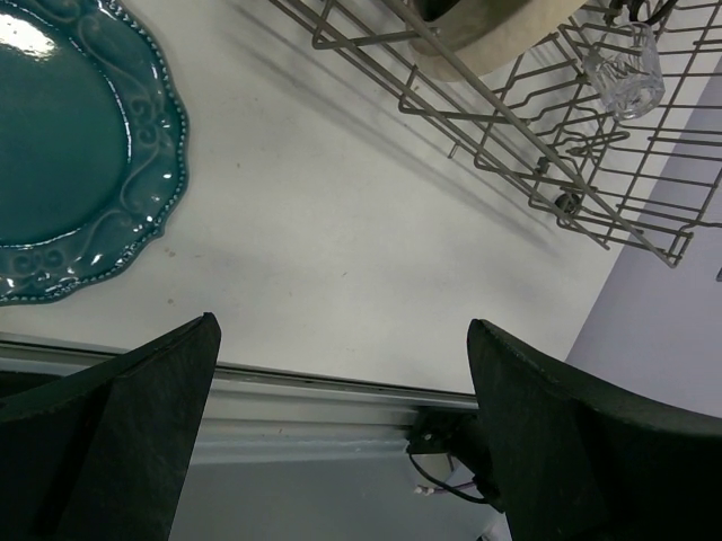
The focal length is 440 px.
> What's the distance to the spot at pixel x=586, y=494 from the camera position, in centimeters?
7.1 cm
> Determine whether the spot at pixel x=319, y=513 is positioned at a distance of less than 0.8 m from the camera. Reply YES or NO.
YES
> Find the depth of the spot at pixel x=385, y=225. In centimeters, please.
44.0 cm
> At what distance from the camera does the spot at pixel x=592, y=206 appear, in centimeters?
65.8 cm
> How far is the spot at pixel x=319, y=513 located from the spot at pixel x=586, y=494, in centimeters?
53.9 cm
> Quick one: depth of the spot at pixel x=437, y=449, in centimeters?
61.6 cm
